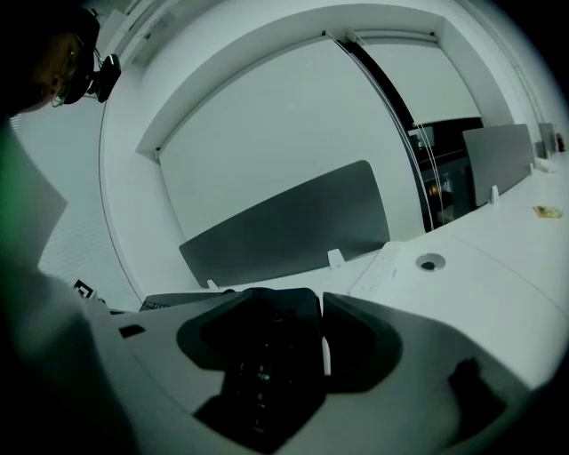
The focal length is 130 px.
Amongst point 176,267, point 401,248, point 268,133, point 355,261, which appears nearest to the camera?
point 401,248

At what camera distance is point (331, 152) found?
1.464ft

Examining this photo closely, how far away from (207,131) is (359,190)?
742 millimetres

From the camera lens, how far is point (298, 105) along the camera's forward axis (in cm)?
42.5

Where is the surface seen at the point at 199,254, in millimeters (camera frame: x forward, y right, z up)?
(498, -359, -117)

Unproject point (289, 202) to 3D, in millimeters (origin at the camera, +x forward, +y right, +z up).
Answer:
(344, 9, 63)

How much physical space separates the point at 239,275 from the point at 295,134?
0.581 m

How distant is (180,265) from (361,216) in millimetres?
964

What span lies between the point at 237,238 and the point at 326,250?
0.905ft

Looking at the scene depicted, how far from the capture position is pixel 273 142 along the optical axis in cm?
48.7

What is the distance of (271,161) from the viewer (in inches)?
19.99

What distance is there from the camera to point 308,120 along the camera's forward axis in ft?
1.426

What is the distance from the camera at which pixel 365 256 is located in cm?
33.3

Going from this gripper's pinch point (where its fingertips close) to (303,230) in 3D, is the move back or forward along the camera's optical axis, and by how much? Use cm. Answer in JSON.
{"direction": "forward", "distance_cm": 25.1}

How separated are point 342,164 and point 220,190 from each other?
0.544m

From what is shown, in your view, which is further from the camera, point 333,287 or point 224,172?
point 224,172

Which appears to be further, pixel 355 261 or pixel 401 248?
pixel 355 261

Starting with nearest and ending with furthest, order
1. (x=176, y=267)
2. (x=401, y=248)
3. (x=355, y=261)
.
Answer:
(x=401, y=248)
(x=355, y=261)
(x=176, y=267)

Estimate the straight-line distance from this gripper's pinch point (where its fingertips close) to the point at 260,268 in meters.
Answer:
0.351

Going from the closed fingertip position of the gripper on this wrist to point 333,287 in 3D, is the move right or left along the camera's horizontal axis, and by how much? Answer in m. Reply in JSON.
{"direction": "right", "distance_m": 0.120}

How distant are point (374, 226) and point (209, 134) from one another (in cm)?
79.9

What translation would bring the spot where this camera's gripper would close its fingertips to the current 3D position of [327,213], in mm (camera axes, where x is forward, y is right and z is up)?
(221, 112, 85)

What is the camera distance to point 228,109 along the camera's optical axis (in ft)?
1.610

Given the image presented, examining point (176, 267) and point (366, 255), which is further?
point (176, 267)

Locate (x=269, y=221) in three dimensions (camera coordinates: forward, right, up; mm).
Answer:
(374, -45, 14)

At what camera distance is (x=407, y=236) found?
44.2 cm

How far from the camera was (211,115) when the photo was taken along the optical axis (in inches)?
20.34
